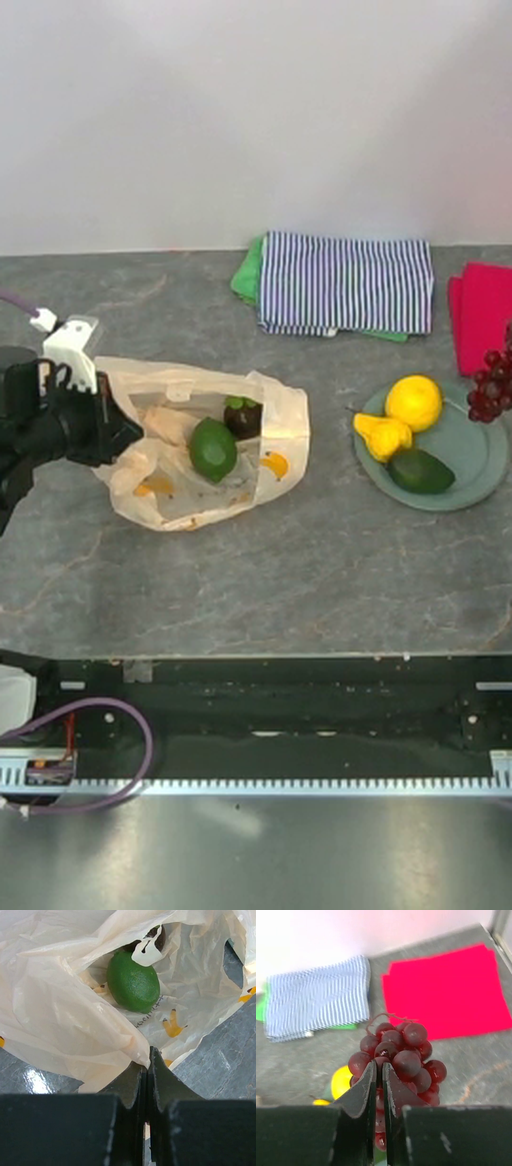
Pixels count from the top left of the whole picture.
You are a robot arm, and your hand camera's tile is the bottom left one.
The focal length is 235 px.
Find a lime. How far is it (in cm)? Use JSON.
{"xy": [132, 980], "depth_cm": 29.0}
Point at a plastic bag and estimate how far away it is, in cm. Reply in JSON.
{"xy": [46, 998], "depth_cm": 14.9}
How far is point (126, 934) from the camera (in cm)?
18.1
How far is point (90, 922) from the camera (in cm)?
27.8
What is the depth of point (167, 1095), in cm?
7.9
